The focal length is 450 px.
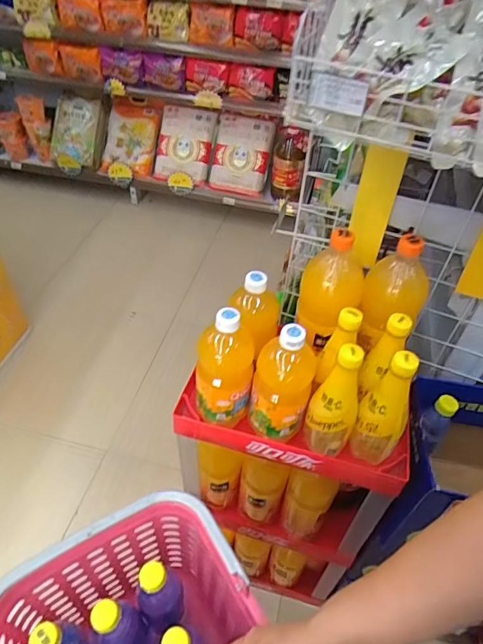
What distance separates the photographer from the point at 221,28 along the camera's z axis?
1700 millimetres

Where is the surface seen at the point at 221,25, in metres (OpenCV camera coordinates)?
(-0.075, -1.121, 1.684)

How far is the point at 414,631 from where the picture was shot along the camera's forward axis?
35.0 cm

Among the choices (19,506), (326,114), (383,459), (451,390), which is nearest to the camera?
(326,114)

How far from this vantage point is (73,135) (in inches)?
85.05

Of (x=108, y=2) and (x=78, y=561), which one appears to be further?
(x=108, y=2)

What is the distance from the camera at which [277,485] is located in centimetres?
79.1

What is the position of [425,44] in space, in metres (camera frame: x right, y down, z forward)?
(0.194, -0.292, 0.470)

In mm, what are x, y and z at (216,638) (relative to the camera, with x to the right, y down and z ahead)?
(-38, 482, 679)

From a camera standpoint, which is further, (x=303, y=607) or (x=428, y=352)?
(x=303, y=607)

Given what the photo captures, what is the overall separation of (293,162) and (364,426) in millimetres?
1667

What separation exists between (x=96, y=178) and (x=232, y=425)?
76.23 inches

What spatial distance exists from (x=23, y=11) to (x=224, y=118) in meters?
0.906

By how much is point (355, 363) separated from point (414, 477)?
27.1 centimetres

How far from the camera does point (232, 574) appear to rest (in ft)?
1.743

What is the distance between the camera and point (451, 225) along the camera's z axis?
62.5cm

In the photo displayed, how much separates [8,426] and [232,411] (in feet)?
4.191

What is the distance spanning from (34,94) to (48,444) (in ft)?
5.424

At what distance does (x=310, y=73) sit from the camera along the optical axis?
439mm

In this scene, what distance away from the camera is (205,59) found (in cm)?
187.0

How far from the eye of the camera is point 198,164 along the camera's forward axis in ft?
6.967

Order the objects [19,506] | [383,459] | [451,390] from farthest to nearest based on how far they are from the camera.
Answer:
[19,506], [451,390], [383,459]

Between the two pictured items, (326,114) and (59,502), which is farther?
(59,502)
